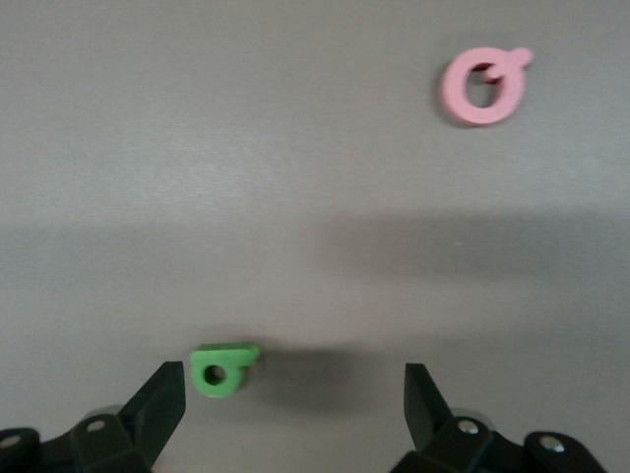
The straight-line distance between the spot at pixel (119, 258) and the green letter at (223, 368) is 0.08 m.
The estimated depth of the spot at pixel (75, 402) from the camera is 0.20 m.
The camera sees the green letter at (223, 368) at a depth of 0.18 m.
Seen from the camera, the spot at pixel (241, 264) lies at a depth of 0.19 m.
distance from the spot at pixel (608, 276) to the spot at pixel (47, 79) is roughly 0.28 m
The estimated depth of the spot at pixel (47, 79) from the camera is 0.19 m.
The distance from the camera to the spot at pixel (608, 276) is 0.17 m.
The camera is separated from the spot at pixel (119, 258) by 0.19 m.
